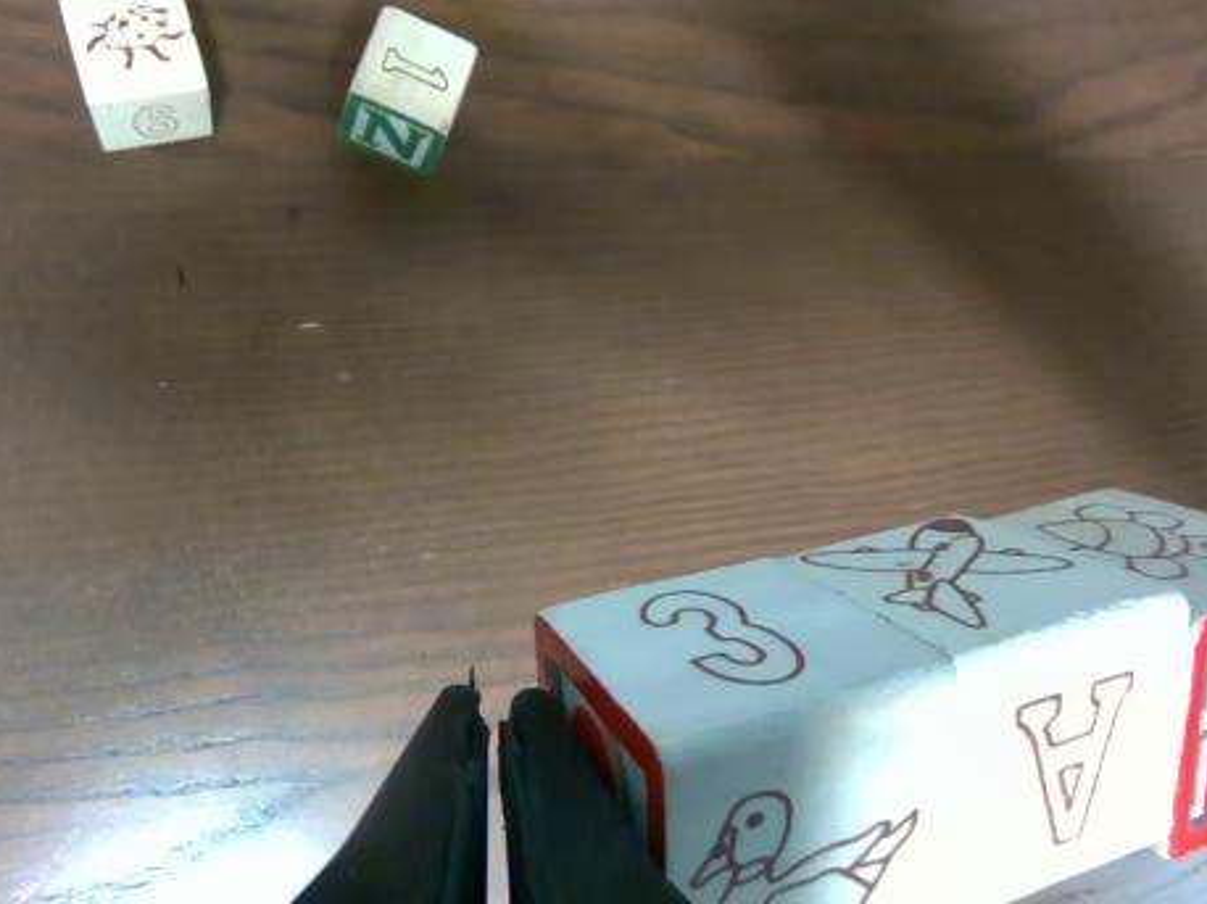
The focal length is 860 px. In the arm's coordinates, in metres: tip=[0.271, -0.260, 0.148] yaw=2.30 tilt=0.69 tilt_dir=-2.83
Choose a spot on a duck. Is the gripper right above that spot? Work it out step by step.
Duck: at (823, 868)
Where the gripper would land: (319, 638)
Error right in the picture ~ 0.028 m
Error up in the picture ~ -0.012 m
Picture right, in the arm's axes = (cos(yaw), sin(yaw)) = (cos(2.30), sin(2.30)) = (-0.666, 0.746)
Picture up, in the arm's axes = (-sin(yaw), cos(yaw)) = (-0.746, -0.666)
Move = error right * picture right + error up * picture up = 0.028 * (-0.666, 0.746) + (-0.012) * (-0.746, -0.666) = (-0.010, 0.029) m
New position = tip + move = (0.271, -0.260) + (-0.010, 0.029) = (0.261, -0.231) m
Distance to move = sqrt((-0.010)**2 + 0.029**2) = 0.031 m
Lined up (within 0.02 m)? 0.031 >= 0.02, so no
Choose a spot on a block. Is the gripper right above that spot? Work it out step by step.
Block: at (127, 25)
Where the gripper would land: (319, 638)
Error right in the picture ~ -0.060 m
Error up in the picture ~ 0.155 m
Picture right, in the arm's axes = (cos(yaw), sin(yaw)) = (cos(2.30), sin(2.30)) = (-0.666, 0.746)
Picture up, in the arm's axes = (-sin(yaw), cos(yaw)) = (-0.746, -0.666)
Move = error right * picture right + error up * picture up = -0.060 * (-0.666, 0.746) + 0.155 * (-0.746, -0.666) = (-0.076, -0.148) m
New position = tip + move = (0.271, -0.260) + (-0.076, -0.148) = (0.195, -0.408) m
Distance to move = sqrt((-0.076)**2 + (-0.148)**2) = 0.166 m
Lined up (within 0.02 m)? 0.166 >= 0.02, so no
